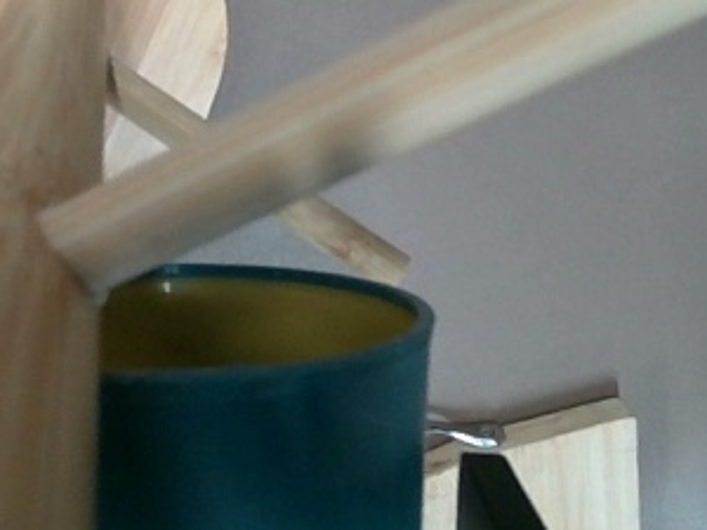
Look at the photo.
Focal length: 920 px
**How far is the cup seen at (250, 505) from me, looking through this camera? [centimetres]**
11.3 centimetres from the camera.

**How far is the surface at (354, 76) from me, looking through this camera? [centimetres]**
7.0 centimetres from the camera.

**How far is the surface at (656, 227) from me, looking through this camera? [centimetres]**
41.2 centimetres from the camera.

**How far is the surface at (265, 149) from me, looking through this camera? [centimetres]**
7.3 centimetres from the camera.

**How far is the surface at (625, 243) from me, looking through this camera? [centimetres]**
41.3 centimetres from the camera.

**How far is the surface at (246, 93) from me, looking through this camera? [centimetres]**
33.9 centimetres from the camera.

